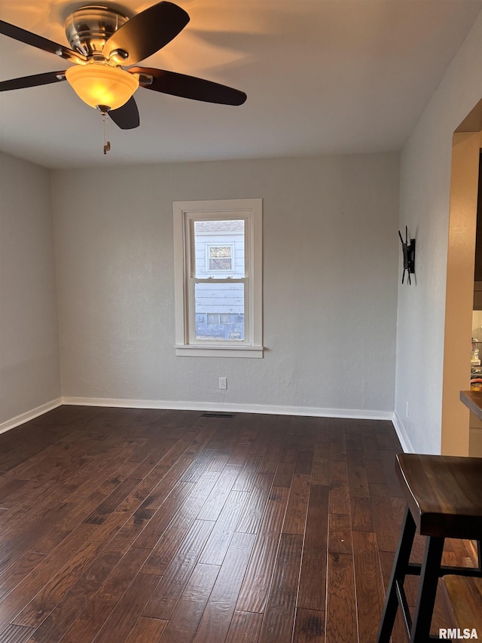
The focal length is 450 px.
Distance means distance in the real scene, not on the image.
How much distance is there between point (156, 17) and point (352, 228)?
316 centimetres

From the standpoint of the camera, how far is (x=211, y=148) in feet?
13.3

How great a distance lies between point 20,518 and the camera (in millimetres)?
2643

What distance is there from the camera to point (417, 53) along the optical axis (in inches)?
90.1

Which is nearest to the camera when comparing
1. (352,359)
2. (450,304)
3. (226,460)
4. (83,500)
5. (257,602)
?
(257,602)

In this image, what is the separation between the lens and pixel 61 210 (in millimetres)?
4875

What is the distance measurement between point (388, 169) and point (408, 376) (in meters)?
1.96

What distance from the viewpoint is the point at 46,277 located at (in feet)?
15.7

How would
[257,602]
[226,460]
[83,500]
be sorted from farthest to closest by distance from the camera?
[226,460], [83,500], [257,602]

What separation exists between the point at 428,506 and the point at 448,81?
229 cm

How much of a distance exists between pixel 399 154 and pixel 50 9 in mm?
3243

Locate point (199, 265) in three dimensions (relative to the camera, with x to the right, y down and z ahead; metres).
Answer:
(-0.43, -0.58, 4.70)

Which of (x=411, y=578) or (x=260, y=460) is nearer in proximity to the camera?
(x=411, y=578)

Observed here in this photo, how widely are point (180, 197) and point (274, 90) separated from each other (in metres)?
2.05

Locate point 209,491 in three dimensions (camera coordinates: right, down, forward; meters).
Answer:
(-0.21, 1.11, 2.98)

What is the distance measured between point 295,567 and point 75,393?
3.60 metres

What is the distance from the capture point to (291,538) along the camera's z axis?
2439mm

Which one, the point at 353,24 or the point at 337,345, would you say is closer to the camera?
the point at 353,24

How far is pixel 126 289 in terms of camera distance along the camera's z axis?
4.84 metres

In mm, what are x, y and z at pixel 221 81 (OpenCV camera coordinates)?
(-112, -1398, 2643)

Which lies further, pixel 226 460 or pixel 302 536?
pixel 226 460

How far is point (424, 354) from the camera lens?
2.99 meters

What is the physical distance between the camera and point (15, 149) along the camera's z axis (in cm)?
402
